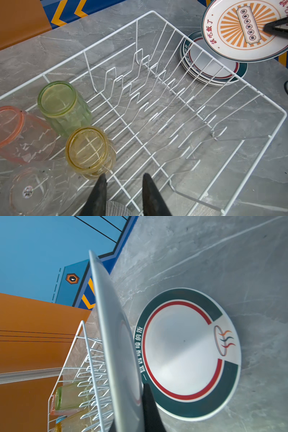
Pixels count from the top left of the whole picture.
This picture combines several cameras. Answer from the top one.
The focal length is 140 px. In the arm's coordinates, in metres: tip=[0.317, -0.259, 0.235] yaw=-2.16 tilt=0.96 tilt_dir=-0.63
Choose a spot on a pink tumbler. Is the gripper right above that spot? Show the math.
Pink tumbler: at (1, 126)
Where the gripper would land: (116, 183)
Gap right in the image ≈ -0.174 m
Gap up in the image ≈ 0.071 m
Image right, in the arm's axes = (cos(yaw), sin(yaw)) = (cos(-2.16), sin(-2.16)) = (-0.556, -0.831)
Image up, in the arm's axes = (-sin(yaw), cos(yaw)) = (0.831, -0.556)
Move = gap right · image right + gap up · image up = -0.174 · (-0.556, -0.831) + 0.071 · (0.831, -0.556) = (0.156, 0.105) m
New position = tip + move = (0.317, -0.259) + (0.156, 0.105) = (0.473, -0.154) m
Length of the move = √(0.156² + 0.105²) = 0.188 m
Lined up (within 0.02 m)? 0.188 ≥ 0.02, so no
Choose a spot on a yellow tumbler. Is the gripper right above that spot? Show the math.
Yellow tumbler: at (88, 150)
Where the gripper would land: (116, 183)
Gap right in the image ≈ -0.043 m
Gap up in the image ≈ 0.040 m
Image right, in the arm's axes = (cos(yaw), sin(yaw)) = (cos(-2.16), sin(-2.16)) = (-0.556, -0.831)
Image up, in the arm's axes = (-sin(yaw), cos(yaw)) = (0.831, -0.556)
Move = gap right · image right + gap up · image up = -0.043 · (-0.556, -0.831) + 0.040 · (0.831, -0.556) = (0.057, 0.013) m
New position = tip + move = (0.317, -0.259) + (0.057, 0.013) = (0.374, -0.246) m
Length of the move = √(0.057² + 0.013²) = 0.058 m
Lined up (within 0.02 m)? 0.058 ≥ 0.02, so no
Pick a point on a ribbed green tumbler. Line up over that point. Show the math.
Ribbed green tumbler: at (58, 99)
Where the gripper would land: (116, 183)
Gap right in the image ≈ -0.099 m
Gap up in the image ≈ 0.113 m
Image right, in the arm's axes = (cos(yaw), sin(yaw)) = (cos(-2.16), sin(-2.16)) = (-0.556, -0.831)
Image up, in the arm's axes = (-sin(yaw), cos(yaw)) = (0.831, -0.556)
Move = gap right · image right + gap up · image up = -0.099 · (-0.556, -0.831) + 0.113 · (0.831, -0.556) = (0.149, 0.019) m
New position = tip + move = (0.317, -0.259) + (0.149, 0.019) = (0.466, -0.240) m
Length of the move = √(0.149² + 0.019²) = 0.150 m
Lined up already (within 0.02 m)? 0.150 ≥ 0.02, so no
